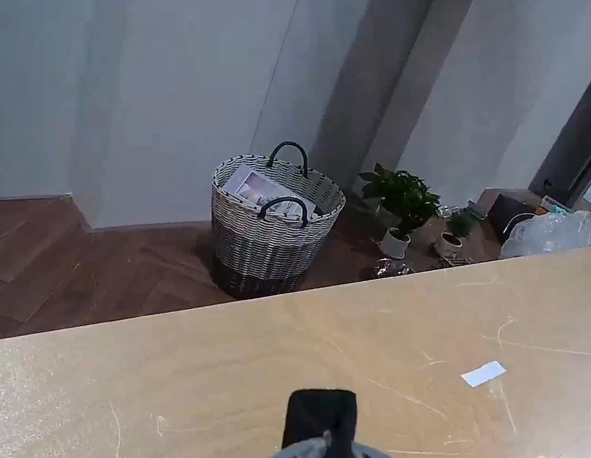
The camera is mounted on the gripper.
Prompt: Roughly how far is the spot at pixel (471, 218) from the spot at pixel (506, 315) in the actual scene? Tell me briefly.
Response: Estimated: 2.03 m.

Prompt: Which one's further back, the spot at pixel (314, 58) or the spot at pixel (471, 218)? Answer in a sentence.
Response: I'd go with the spot at pixel (471, 218).

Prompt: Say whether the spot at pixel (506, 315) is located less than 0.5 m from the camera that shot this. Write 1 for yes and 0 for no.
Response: 1

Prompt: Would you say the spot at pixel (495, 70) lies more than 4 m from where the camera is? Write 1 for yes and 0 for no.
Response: 0

